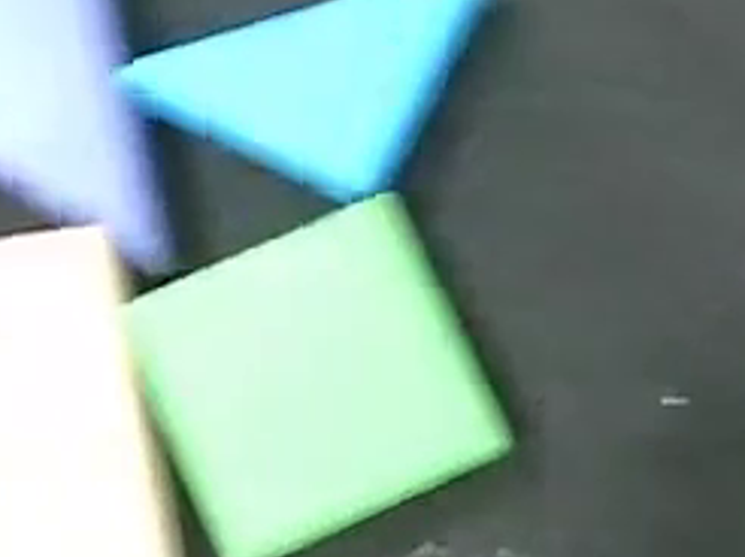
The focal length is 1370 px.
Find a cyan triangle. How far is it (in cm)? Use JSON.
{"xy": [325, 74], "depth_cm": 17.7}
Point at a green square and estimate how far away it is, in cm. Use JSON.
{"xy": [313, 382], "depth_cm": 17.0}
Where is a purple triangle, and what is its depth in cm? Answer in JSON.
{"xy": [4, 7], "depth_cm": 17.8}
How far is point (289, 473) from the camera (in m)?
0.169
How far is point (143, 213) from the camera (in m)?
0.176
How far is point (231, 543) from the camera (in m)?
0.168
